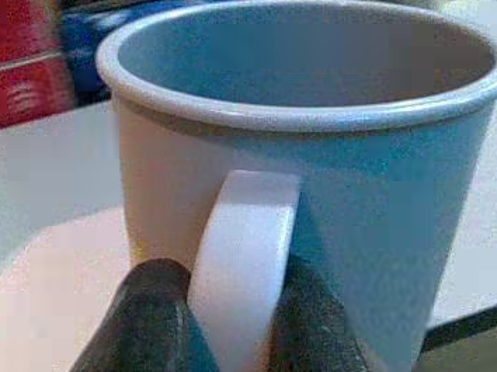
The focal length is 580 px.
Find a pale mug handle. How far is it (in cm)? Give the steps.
Pixel: (243, 247)
Endpoints: (190, 289), (276, 305)
Apparent size = √((276 − 190)² + (305 − 289)²) = 87 px
True size ≈ 1.2 cm
Distance = focal length × true size ÷ apparent size = 580 × 1.2 ÷ 87 = 8.0 cm
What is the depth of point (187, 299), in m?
0.08
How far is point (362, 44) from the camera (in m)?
0.15
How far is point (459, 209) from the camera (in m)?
0.12
